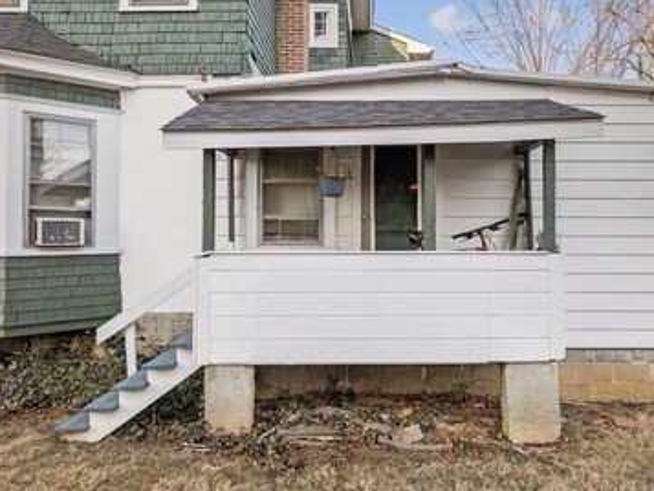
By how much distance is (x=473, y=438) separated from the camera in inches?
198

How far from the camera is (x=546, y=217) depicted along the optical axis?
4.90 metres

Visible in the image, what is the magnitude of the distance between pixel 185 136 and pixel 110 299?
10.2 feet

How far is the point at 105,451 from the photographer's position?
479 centimetres

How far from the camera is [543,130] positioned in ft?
15.5

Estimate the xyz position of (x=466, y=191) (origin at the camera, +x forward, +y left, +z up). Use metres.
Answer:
(6.07, -1.44, 0.57)

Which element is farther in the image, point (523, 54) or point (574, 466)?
point (523, 54)

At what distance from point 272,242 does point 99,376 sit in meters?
2.29

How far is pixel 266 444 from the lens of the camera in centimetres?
491

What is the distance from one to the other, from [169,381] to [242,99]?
288cm

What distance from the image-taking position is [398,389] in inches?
241

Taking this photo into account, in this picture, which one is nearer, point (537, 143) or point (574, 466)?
point (574, 466)

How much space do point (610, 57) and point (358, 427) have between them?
662 inches

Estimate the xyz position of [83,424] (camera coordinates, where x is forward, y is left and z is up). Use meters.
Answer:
(5.00, 2.01, -1.47)

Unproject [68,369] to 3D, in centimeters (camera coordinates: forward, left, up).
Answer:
(657, 282, -134)

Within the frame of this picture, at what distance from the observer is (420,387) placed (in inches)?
242

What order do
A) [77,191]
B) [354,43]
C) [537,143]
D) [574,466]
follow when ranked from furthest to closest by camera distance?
[354,43], [77,191], [537,143], [574,466]

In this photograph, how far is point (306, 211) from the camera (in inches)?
258

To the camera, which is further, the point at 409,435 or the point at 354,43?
the point at 354,43

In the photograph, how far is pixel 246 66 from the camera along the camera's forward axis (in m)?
7.43

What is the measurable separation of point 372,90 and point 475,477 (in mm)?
3676

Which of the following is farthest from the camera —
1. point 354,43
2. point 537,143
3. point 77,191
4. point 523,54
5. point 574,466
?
point 523,54

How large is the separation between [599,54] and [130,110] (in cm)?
1586
